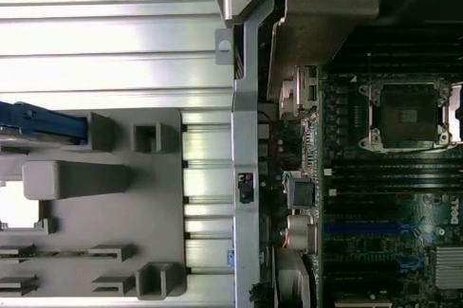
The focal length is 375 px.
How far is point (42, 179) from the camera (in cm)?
26.8
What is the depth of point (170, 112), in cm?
40.4
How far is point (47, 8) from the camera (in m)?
0.41
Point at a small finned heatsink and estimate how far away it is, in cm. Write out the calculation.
Position in the image: (458, 267)
Endpoints: (456, 246), (456, 289)
Size in pixels = 289 - 246 = 43 px
Physical size ~ 4.5 cm
Distance = focal length * physical size / size in pixels = 375 * 4.5 / 43 = 39.2 cm
